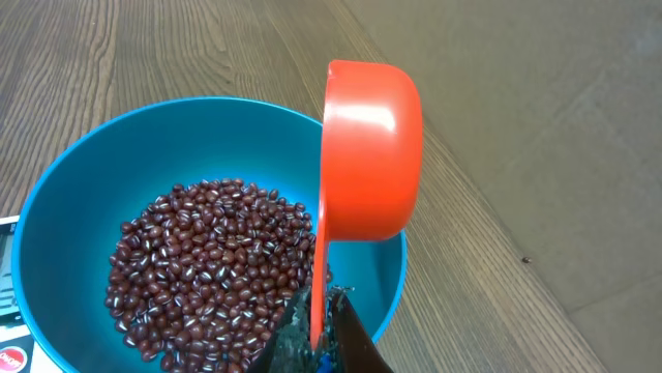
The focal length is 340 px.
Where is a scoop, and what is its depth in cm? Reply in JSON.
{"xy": [373, 115], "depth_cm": 9.8}
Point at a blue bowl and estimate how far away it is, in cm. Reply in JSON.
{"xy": [229, 136], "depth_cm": 22.2}
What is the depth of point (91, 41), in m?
0.37
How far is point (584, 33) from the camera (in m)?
0.28
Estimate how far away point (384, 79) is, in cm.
10.6
